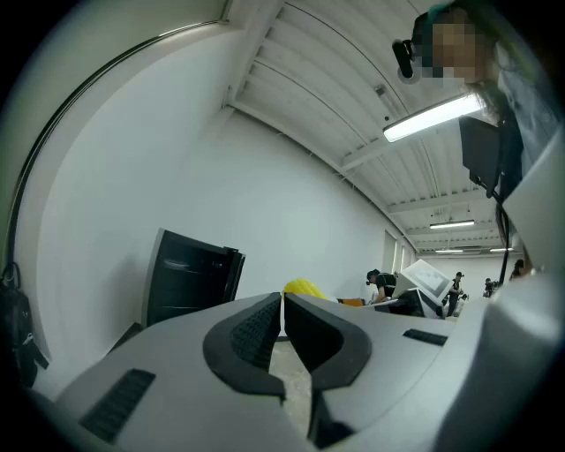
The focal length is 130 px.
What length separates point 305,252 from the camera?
5.522ft

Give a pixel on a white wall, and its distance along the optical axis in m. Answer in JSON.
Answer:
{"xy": [290, 212], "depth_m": 1.652}

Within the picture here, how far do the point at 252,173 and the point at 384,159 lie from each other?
2101 millimetres

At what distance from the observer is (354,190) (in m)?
2.398

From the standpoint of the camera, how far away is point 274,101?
140.4cm

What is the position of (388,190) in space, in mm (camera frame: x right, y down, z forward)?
(2249, -763, 2355)

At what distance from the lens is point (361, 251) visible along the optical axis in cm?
228.0

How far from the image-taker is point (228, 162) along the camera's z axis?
1358 millimetres

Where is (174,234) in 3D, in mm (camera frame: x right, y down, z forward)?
(-473, 37, 487)

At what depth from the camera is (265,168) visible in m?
1.564

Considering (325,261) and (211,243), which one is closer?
(211,243)

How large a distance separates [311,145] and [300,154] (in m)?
0.206

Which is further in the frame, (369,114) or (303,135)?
(303,135)

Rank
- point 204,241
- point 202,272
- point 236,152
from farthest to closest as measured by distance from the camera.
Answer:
point 236,152, point 204,241, point 202,272

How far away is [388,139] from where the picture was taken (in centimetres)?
110.8

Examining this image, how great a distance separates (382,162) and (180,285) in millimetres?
2990

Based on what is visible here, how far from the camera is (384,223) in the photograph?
2.879 metres

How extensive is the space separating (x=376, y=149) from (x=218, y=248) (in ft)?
7.208
